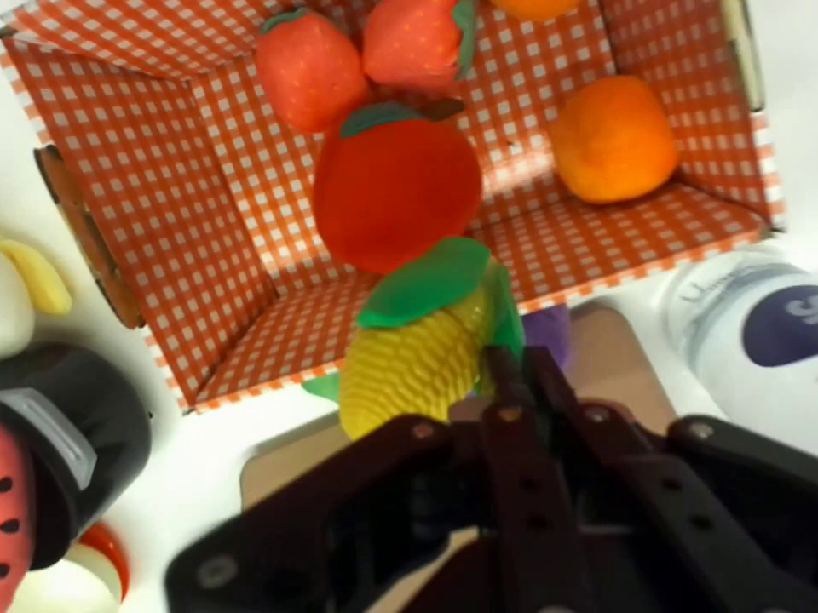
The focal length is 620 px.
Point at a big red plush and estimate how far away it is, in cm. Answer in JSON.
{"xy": [311, 75], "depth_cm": 28.2}
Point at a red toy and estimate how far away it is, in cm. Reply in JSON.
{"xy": [398, 184], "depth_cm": 26.8}
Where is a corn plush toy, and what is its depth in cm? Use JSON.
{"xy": [440, 312], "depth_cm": 17.4}
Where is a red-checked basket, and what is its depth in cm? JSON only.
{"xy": [178, 171], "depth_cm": 30.6}
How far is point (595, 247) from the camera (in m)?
0.254
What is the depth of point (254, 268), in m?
0.349
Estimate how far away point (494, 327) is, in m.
0.179
